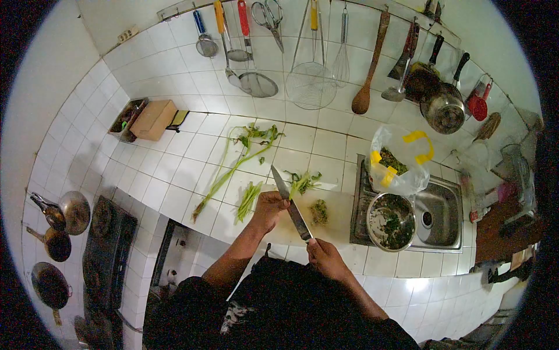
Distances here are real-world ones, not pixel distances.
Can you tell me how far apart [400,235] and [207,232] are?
2.581 feet

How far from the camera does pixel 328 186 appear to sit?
2.322 feet

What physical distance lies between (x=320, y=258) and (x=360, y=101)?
558 millimetres

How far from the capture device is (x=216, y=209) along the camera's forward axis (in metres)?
0.70

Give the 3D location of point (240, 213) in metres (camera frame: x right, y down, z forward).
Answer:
(-0.133, 0.159, 0.687)

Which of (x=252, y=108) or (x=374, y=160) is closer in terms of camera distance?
(x=374, y=160)

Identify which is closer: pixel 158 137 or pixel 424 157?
pixel 424 157

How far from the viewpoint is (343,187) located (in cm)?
70.4

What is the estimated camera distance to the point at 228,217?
68.0cm

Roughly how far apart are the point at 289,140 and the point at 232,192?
350 millimetres

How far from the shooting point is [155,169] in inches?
32.25

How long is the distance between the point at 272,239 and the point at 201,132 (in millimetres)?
666

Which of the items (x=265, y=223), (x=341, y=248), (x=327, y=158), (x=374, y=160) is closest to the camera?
(x=265, y=223)

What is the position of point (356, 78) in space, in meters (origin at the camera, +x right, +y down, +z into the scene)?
(0.287, -0.330, 0.524)

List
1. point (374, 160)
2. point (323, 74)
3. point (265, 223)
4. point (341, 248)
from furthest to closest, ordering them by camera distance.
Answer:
point (341, 248), point (323, 74), point (374, 160), point (265, 223)

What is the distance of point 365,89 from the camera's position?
53.4 centimetres

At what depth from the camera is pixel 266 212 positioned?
0.43 metres

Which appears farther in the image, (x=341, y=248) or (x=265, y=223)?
(x=341, y=248)

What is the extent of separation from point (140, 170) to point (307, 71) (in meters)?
1.00

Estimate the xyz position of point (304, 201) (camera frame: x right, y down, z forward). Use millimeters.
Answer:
(113, 110, 670)

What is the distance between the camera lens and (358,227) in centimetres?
62.5

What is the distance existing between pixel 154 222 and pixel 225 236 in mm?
594

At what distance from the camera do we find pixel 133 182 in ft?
2.63
